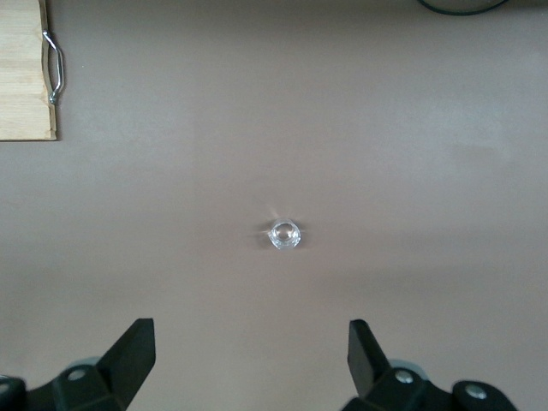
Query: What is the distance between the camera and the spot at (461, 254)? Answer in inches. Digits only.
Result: 24.5
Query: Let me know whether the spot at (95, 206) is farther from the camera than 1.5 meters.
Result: no
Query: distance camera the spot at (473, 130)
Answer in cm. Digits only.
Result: 59.4
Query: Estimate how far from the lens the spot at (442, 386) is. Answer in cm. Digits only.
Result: 65.2
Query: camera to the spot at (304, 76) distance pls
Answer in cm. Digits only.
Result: 57.5
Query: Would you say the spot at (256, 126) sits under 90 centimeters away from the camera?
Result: yes
